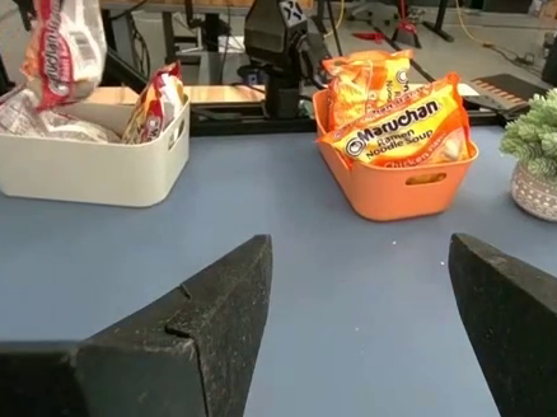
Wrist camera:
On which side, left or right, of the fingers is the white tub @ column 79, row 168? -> Left
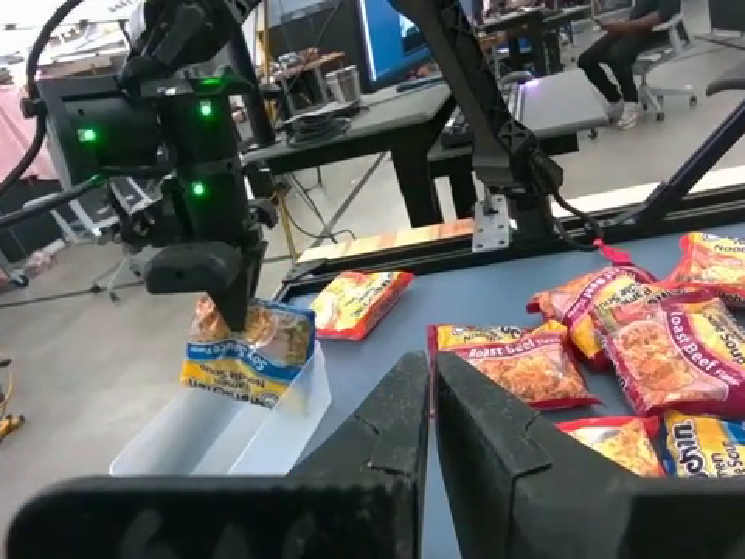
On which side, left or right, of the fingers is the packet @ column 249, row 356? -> Left
